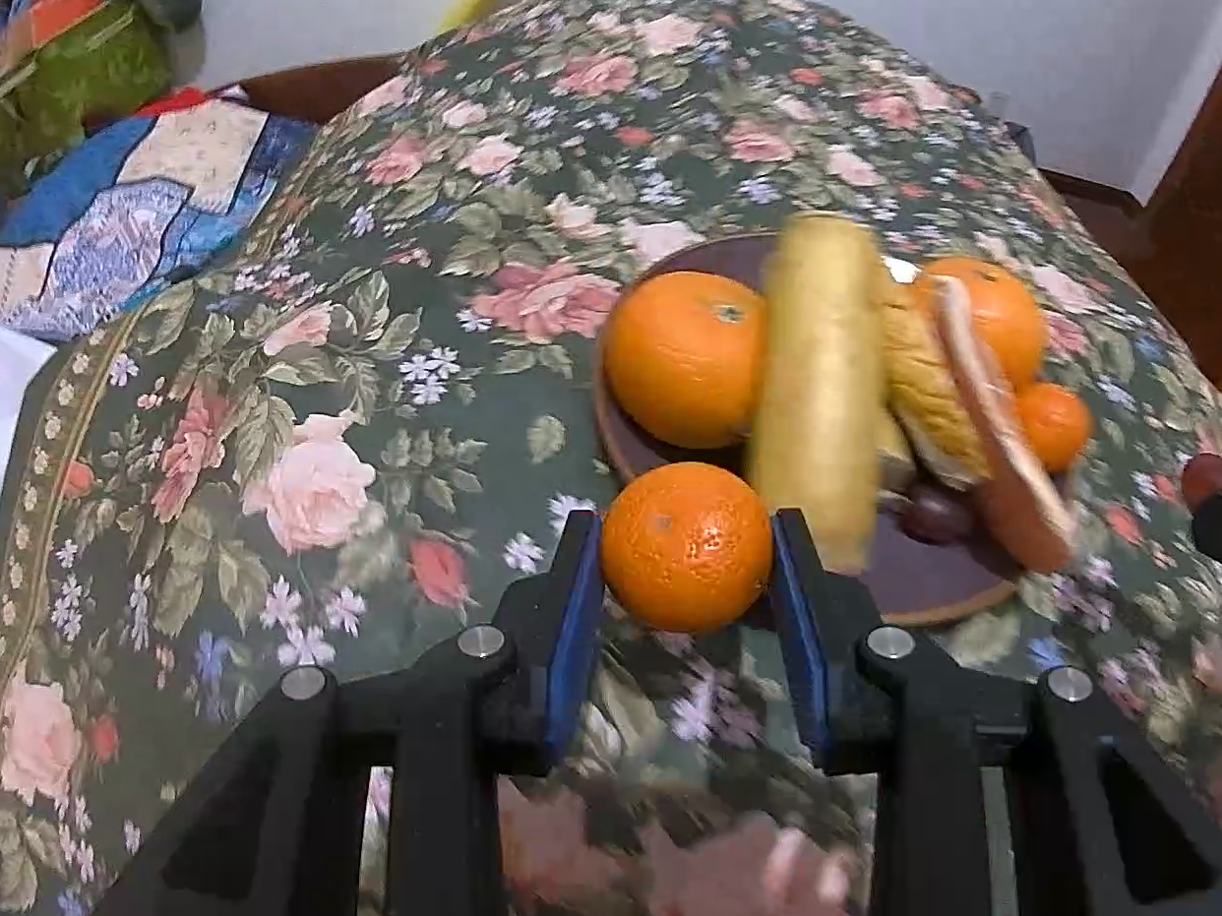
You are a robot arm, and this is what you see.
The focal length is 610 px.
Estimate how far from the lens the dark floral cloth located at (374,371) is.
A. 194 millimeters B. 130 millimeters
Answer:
A
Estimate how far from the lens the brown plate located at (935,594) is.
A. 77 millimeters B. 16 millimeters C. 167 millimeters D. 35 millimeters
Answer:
C
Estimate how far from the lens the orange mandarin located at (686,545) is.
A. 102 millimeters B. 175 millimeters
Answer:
A
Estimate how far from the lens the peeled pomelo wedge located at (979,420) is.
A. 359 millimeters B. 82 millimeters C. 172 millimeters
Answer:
C
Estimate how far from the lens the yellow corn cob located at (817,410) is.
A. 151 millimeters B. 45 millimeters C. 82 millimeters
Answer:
A
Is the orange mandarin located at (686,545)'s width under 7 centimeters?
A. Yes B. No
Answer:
A
